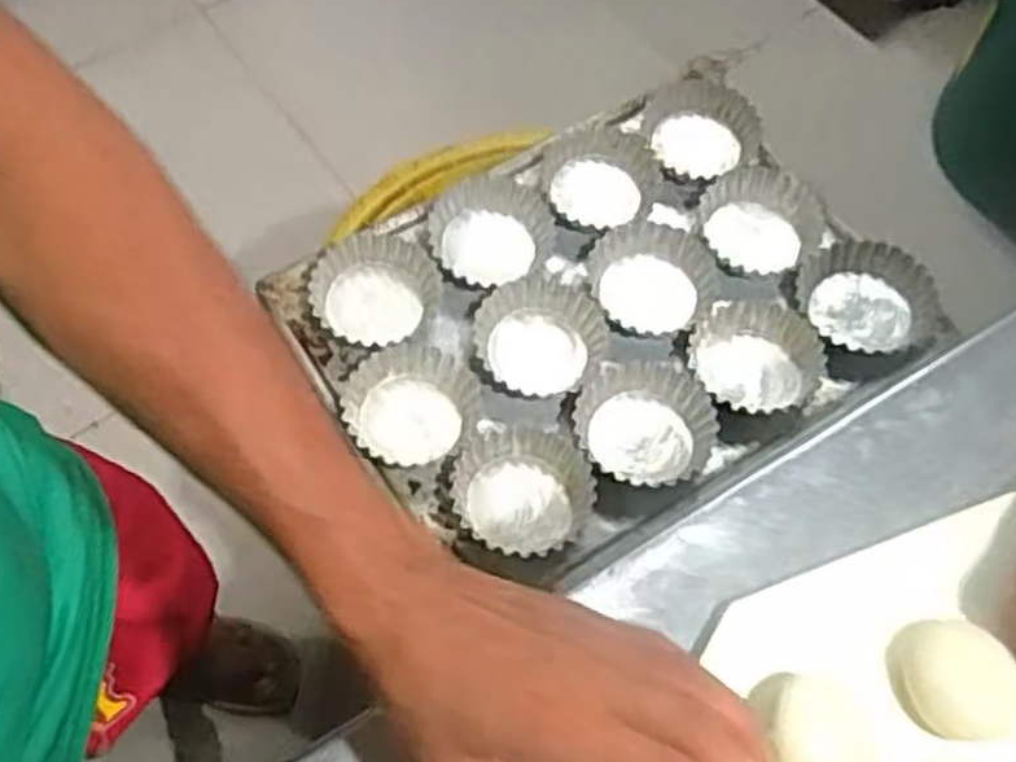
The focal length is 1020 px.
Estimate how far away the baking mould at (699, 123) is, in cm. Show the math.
Opposite edges: (650, 152), (749, 102)
Physical size ≈ 9.7 cm
Size in pixels = √((749 - 650)² + (152 - 102)²) = 111 px
Depth = focal length × physical size / size in pixels = 1020 × 9.7 / 111 = 89.1 cm
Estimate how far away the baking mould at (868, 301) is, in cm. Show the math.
Opposite edges: (796, 301), (938, 302)
Physical size ≈ 11.3 cm
Size in pixels = √((938 - 796)² + (302 - 301)²) = 142 px
Depth = focal length × physical size / size in pixels = 1020 × 11.3 / 142 = 81.2 cm
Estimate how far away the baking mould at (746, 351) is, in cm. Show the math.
Opposite edges: (686, 358), (824, 358)
Physical size ≈ 10.7 cm
Size in pixels = 824 - 686 = 138 px
Depth = focal length × physical size / size in pixels = 1020 × 10.7 / 138 = 79.1 cm
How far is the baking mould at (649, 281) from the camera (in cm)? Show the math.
Opposite edges: (586, 275), (713, 275)
Physical size ≈ 10.2 cm
Size in pixels = 713 - 586 = 127 px
Depth = focal length × physical size / size in pixels = 1020 × 10.2 / 127 = 81.9 cm
